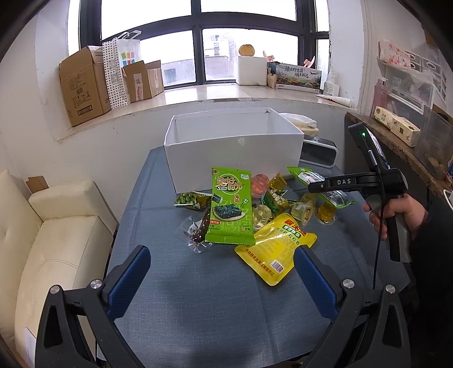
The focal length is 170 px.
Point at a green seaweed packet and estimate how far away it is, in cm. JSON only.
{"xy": [230, 207], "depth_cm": 28.9}
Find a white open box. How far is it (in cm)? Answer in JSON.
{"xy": [235, 153], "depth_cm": 33.0}
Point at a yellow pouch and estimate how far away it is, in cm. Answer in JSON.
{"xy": [279, 249], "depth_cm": 25.1}
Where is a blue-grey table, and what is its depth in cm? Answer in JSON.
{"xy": [209, 297], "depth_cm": 21.4}
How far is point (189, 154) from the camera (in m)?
0.32
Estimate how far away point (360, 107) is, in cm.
56.7
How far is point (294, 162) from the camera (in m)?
0.37
